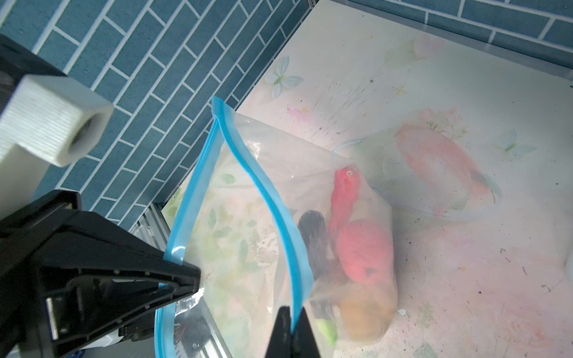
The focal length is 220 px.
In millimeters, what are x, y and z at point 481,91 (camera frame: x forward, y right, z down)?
(372, 328, -137)

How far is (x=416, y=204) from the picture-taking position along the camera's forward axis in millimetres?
364

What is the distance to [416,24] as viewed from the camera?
0.467 m

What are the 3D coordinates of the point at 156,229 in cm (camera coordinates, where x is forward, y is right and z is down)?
(62.7, -37.3, 13.6)

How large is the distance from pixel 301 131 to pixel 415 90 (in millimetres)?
232

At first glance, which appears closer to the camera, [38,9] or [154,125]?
[38,9]

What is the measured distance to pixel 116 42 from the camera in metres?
0.431

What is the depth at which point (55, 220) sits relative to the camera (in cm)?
12.0

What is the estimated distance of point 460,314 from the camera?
29.9cm

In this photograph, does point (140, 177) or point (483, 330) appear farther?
point (140, 177)

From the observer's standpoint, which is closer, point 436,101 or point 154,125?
point 436,101

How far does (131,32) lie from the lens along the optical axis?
1.436ft

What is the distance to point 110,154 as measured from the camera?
52.5 cm

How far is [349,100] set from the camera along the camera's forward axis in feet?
1.565

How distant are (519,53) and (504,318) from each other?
39.5cm

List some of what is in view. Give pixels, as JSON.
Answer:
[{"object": "zipper", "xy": [276, 204]}, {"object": "red strip", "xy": [343, 194]}]

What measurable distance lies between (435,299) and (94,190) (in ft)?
2.446
